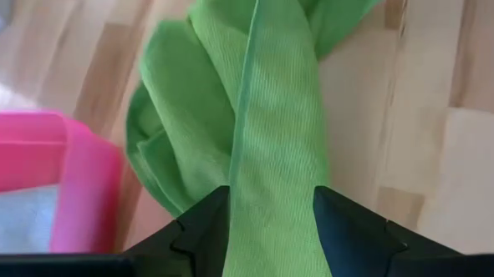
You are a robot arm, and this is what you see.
[INFO] depth of the green towel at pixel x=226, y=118: 7.6 in.
[INFO] lateral correction for the cloth at pixel x=18, y=211: Left.
[INFO] the green towel left-right relation to gripper: Left.
[INFO] fingertips to the cloth at pixel x=18, y=211 along approach axis: 3.5 in.
[INFO] the cloth at pixel x=18, y=211 vertical offset from gripper line, end-effector frame: Down by 2.5 in.
[INFO] Wrist camera up/down from the gripper's centerline toward the green towel: Up.
